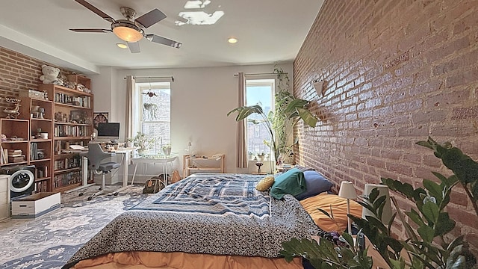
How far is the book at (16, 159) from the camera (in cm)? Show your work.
Edge pixels: (8, 159), (25, 158)
Real size: about 26.4 cm
Size in the image = sqrt((25 - 8)^2 + (159 - 158)^2) = 17 px
Focal length: about 250 px
Depth = focal length * real size / size in the image = 250 * 26.4 / 17 = 388.2 cm
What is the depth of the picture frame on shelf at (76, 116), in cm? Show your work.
Edge pixels: (69, 116), (85, 116)
Real size: about 34.9 cm
Size in the image = 85 - 69 = 16 px
Depth = focal length * real size / size in the image = 250 * 34.9 / 16 = 545.3 cm
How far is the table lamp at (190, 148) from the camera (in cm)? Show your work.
Edge pixels: (189, 141), (190, 157)
Real size: about 36.4 cm
Size in the image = sqrt((190 - 189)^2 + (157 - 141)^2) = 16 px
Depth = focal length * real size / size in the image = 250 * 36.4 / 16 = 568.8 cm
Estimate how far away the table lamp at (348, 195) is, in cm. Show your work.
Edge pixels: (340, 186), (351, 233)
Real size: about 28.5 cm
Size in the image = sqrt((351 - 340)^2 + (233 - 186)^2) = 48 px
Depth = focal length * real size / size in the image = 250 * 28.5 / 48 = 148.4 cm
